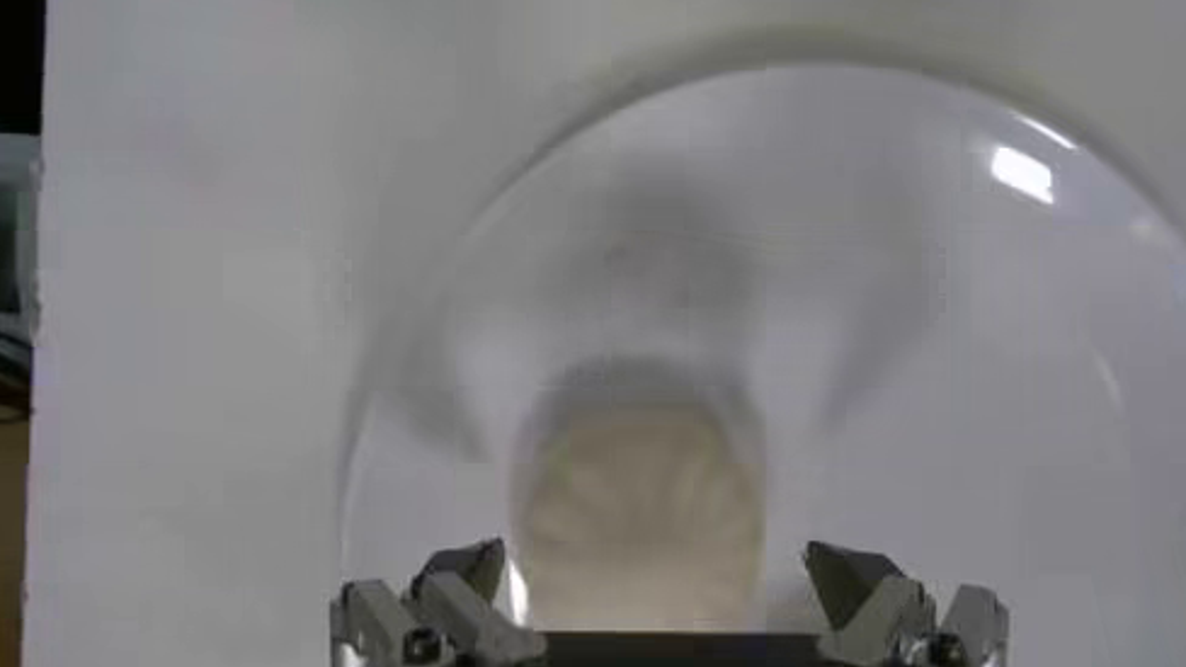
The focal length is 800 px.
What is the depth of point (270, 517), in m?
0.265
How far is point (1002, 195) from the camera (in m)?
0.273
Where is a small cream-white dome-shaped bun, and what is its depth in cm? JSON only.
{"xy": [641, 500], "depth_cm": 26.8}
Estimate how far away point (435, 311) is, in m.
0.249
